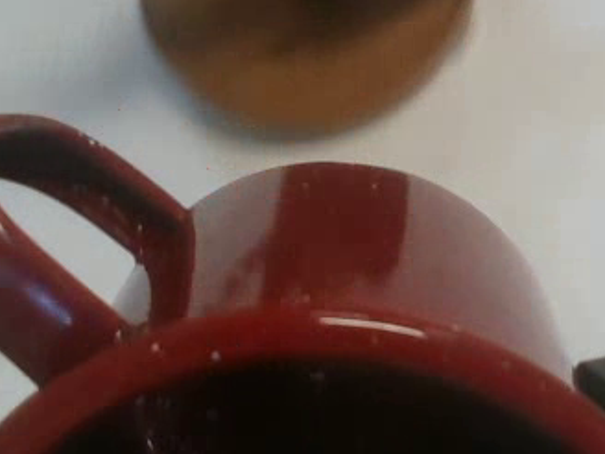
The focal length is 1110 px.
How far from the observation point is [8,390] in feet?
1.580

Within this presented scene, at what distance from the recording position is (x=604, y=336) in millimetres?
421

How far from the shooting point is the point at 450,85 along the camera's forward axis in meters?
0.465

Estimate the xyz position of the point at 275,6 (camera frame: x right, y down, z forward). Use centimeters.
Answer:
(-1.1, -9.4, 47.9)

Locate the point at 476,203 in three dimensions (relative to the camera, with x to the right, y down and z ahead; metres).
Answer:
(0.070, -0.009, 0.447)

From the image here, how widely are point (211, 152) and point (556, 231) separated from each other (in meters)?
0.152

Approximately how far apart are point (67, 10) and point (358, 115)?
0.504ft

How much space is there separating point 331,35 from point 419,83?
0.042 meters

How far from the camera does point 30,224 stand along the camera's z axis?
0.499 m

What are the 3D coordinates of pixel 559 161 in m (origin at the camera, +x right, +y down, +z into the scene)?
(0.104, -0.027, 0.444)

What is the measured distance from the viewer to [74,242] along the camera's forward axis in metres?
0.490

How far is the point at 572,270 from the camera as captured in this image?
0.431m

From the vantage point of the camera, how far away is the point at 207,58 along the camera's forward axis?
0.481 meters

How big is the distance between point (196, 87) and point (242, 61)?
2.3cm

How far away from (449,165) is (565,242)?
5.8 centimetres

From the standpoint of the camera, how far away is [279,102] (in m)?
0.470

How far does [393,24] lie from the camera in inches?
18.27
